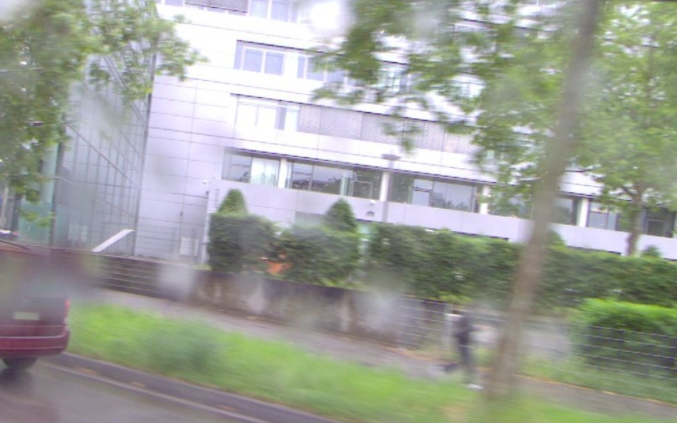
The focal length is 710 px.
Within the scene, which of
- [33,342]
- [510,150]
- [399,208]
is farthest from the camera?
[399,208]

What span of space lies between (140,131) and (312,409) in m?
44.0

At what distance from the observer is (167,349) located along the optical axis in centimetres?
865

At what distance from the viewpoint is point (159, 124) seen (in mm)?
49127

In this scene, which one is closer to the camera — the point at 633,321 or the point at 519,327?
the point at 519,327

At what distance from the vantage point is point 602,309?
16.9 meters

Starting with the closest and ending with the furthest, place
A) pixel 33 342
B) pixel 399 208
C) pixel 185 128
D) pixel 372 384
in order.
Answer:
pixel 33 342, pixel 372 384, pixel 399 208, pixel 185 128

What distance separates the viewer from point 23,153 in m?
14.7

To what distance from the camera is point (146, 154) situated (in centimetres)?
4896

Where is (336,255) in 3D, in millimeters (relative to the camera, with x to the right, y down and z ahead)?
(-94, 1226, 20408)

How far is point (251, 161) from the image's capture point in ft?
170

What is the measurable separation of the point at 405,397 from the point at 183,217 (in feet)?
137

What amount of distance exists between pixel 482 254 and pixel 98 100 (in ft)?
36.3

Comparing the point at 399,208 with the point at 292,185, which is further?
the point at 292,185

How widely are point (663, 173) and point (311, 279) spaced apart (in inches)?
709

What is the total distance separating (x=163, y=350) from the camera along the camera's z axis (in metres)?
8.69

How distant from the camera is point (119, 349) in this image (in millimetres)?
9024

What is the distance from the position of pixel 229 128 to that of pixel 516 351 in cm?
4296

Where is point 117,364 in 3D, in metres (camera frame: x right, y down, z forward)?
(-2.91, 1.93, 8.92)

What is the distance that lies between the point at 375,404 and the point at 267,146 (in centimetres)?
4303

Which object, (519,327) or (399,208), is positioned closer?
(519,327)

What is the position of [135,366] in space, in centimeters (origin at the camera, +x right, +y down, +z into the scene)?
(-265, 193, 883)

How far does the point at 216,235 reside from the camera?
21.6m
